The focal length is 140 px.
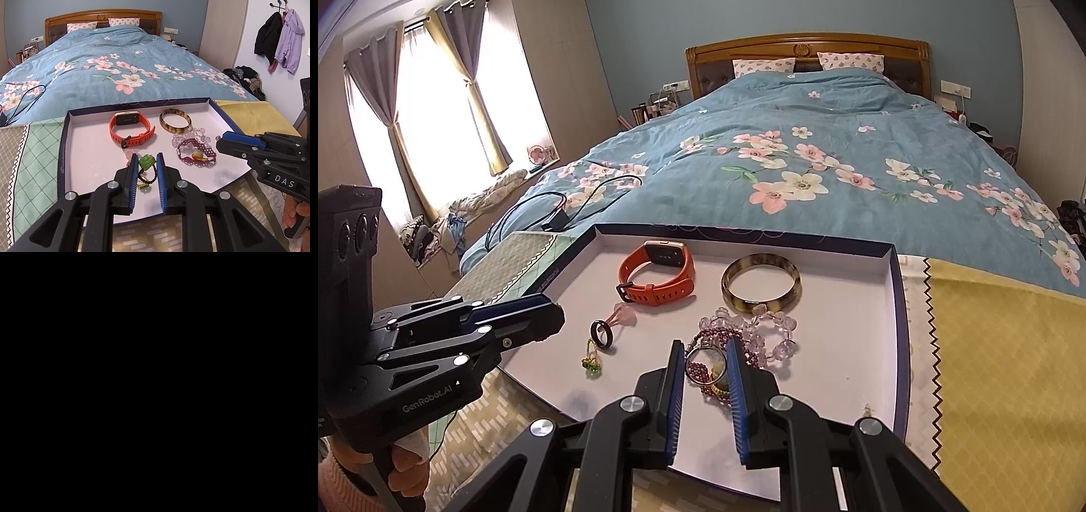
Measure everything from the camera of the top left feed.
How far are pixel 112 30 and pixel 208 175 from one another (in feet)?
5.972

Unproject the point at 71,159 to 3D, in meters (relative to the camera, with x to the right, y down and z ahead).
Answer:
(-0.120, 0.049, 0.175)

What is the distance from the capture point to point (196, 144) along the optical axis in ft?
0.712

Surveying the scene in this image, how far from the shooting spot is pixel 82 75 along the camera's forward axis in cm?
45.3

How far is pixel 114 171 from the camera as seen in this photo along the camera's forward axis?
17.6 cm

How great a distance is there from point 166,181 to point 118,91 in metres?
0.400

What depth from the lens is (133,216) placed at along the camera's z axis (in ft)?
0.447

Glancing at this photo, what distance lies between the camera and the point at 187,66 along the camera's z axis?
0.879m

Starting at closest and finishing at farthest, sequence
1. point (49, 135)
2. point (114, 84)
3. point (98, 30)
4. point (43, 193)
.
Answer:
point (43, 193), point (49, 135), point (114, 84), point (98, 30)

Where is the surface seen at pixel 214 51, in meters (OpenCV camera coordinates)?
(1.016, -1.216, 1.947)

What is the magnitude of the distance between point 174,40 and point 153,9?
669 millimetres

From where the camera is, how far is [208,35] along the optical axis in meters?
1.959

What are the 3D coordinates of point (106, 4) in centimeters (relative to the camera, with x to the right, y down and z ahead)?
(-67.4, -176.2, 135.9)

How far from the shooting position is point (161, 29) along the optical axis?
189.0cm

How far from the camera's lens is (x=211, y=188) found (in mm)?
174

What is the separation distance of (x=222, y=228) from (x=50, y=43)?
2.394 m

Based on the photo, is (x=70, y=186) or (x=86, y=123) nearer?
(x=70, y=186)

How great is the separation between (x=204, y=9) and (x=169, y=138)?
272.2 centimetres

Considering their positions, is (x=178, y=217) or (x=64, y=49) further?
(x=64, y=49)

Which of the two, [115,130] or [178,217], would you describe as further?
[115,130]

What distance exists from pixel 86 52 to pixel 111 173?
0.807 meters

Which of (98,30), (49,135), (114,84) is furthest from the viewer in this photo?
(98,30)

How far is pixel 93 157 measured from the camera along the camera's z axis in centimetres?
18.6
